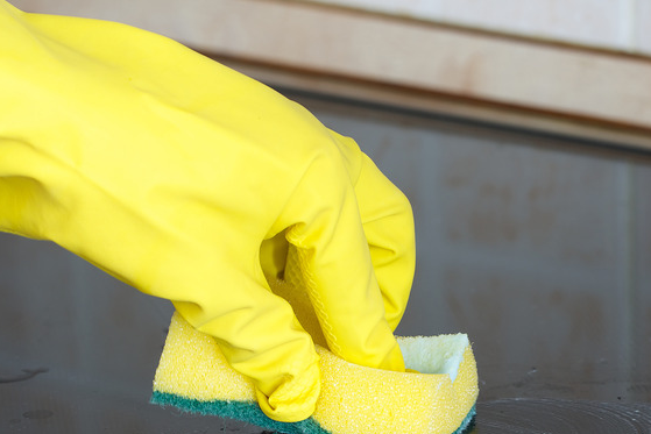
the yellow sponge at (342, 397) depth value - 499 millimeters
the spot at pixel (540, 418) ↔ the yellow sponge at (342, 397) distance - 81 millimeters
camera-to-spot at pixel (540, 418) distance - 535 millimeters
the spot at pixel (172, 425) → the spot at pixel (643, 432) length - 163 millimeters
